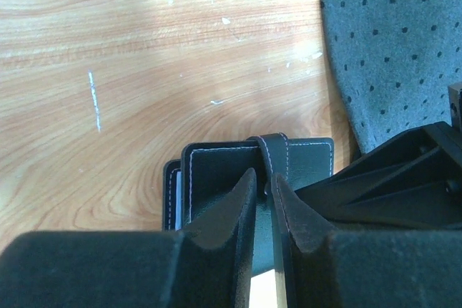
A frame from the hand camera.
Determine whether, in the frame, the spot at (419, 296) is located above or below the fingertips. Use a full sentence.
In the frame, the spot at (419, 296) is below the fingertips.
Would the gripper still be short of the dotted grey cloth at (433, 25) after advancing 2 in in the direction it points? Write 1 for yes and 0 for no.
1
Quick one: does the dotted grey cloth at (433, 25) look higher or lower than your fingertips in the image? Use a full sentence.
The dotted grey cloth at (433, 25) is higher in the image.
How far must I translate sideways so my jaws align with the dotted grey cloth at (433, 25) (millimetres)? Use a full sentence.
For the fingers to line up with the dotted grey cloth at (433, 25), the hand should shift 119 mm right.
